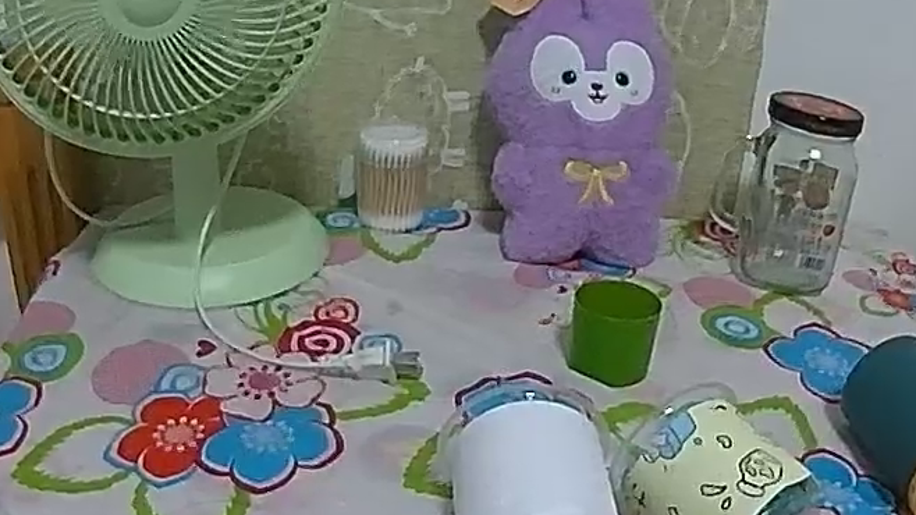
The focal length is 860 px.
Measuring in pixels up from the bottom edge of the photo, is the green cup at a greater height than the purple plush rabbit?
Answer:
No.
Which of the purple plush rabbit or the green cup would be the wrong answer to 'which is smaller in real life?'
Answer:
The purple plush rabbit.
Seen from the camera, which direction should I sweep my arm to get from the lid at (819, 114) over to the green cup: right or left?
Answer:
Left.
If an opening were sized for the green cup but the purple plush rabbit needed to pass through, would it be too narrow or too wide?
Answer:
Too narrow.
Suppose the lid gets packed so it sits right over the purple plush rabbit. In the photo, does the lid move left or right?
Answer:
Left.
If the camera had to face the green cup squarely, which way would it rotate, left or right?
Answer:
Right.
